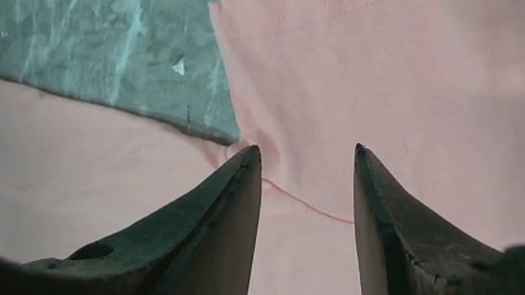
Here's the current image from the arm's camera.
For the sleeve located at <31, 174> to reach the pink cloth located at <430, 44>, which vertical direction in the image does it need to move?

up

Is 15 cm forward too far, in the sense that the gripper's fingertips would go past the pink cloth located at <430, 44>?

yes

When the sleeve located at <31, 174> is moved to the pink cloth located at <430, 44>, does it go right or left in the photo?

right

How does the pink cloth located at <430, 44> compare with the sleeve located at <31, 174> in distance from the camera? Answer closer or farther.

closer

